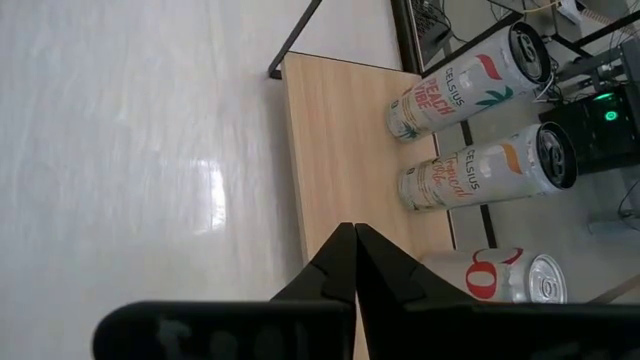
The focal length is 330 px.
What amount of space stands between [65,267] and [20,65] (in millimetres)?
169

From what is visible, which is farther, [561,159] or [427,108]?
[427,108]

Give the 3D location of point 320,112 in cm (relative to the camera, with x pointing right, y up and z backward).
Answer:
(-0.3, 7.3, -34.5)

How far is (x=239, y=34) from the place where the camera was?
0.373 meters

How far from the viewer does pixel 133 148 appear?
0.957ft

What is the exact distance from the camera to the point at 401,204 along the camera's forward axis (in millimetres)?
370

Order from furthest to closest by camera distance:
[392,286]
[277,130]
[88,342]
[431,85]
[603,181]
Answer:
[603,181] > [277,130] > [431,85] > [88,342] > [392,286]

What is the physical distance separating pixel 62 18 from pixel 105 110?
90 mm

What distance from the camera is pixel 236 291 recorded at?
308 mm

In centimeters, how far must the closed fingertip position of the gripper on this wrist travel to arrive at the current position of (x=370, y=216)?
24.3

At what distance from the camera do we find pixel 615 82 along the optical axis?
2.298 meters

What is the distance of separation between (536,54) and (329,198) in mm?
220

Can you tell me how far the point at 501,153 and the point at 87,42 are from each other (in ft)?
1.230

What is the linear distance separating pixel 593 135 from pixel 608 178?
29.48 inches

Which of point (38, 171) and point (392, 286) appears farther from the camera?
point (38, 171)

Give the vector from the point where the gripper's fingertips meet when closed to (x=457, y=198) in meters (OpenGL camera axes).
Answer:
(0.118, 0.002, -0.199)

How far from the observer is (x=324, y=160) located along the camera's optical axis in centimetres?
33.5

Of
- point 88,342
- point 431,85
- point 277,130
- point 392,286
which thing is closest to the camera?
point 392,286

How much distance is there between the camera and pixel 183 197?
0.304m

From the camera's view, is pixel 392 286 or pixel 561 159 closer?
pixel 392 286

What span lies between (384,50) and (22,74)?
420mm

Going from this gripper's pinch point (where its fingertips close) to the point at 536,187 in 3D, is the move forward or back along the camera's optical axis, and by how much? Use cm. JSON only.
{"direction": "forward", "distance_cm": 13.9}

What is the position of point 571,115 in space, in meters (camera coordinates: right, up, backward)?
(1.799, 0.475, -2.326)

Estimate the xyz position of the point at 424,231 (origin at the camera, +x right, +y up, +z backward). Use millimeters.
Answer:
(118, -59, -378)

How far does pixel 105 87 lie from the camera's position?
0.956 feet

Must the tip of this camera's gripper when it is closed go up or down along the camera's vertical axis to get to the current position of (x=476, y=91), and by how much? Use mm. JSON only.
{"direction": "up", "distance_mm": 97}

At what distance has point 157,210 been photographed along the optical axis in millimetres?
290
